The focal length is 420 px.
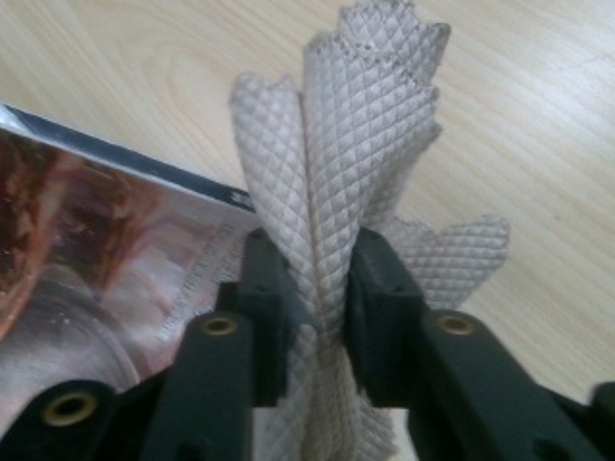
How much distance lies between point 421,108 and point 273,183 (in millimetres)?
39

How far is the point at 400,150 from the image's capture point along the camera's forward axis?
3.82 inches

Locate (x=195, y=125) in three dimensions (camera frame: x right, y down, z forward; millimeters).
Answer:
(-54, -50, 195)

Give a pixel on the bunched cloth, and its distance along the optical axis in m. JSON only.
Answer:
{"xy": [366, 106], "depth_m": 0.093}

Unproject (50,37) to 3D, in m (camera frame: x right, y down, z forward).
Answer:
(-0.140, -0.106, 0.216)

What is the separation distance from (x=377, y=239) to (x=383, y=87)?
34 mm

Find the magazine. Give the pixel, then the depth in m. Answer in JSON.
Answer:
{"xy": [10, 193], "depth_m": 0.122}

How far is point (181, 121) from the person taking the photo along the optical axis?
196 millimetres

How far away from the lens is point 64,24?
0.723ft

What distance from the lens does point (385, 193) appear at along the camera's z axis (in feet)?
0.345

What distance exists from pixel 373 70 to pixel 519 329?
0.388 feet

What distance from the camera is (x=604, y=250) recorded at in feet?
0.584

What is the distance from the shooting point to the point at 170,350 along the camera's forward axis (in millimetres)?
144

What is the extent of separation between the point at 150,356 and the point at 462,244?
0.107m

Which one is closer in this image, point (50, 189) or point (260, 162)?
point (260, 162)

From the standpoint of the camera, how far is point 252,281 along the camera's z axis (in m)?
0.076

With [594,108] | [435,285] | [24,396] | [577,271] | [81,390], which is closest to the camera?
[81,390]

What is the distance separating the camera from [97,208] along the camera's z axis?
0.128 m

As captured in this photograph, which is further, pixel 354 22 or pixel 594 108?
pixel 594 108
